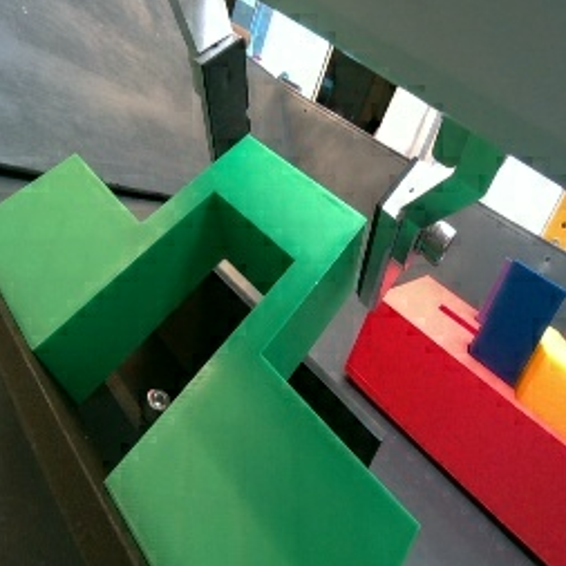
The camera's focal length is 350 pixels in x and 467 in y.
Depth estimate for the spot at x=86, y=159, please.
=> 11.1 in
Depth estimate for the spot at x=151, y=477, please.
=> 3.3 in
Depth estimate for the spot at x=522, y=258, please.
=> 18.1 in
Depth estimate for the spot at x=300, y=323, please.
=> 4.4 in
